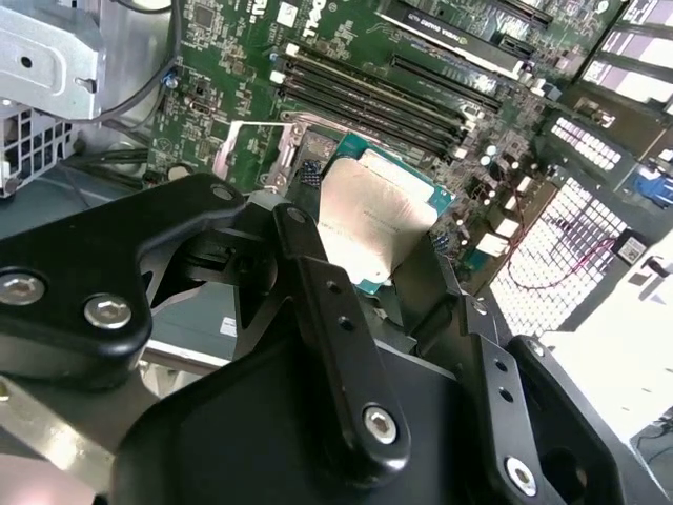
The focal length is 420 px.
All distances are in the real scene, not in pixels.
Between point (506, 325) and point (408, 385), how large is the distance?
273mm

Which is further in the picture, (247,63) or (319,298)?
(247,63)

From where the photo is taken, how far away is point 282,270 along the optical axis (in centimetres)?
9.4

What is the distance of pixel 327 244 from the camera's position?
0.493ft

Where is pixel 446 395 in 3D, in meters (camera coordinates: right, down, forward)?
(0.023, 0.029, 0.084)

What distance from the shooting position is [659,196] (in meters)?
0.222

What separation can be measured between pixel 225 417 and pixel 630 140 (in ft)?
0.888

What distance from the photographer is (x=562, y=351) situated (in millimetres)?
266

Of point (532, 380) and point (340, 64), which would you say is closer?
point (532, 380)

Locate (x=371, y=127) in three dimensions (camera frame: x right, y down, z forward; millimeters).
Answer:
(29, -95, 325)

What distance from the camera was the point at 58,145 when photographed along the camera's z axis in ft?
1.059

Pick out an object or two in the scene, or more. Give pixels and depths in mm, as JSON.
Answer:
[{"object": "cpu", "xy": [369, 216], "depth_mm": 148}]

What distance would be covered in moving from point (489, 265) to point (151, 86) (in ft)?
0.988

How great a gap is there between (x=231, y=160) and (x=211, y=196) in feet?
0.840

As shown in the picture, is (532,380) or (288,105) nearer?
(532,380)

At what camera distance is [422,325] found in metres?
0.128

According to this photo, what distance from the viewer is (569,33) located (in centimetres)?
28.8

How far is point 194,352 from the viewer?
253 millimetres
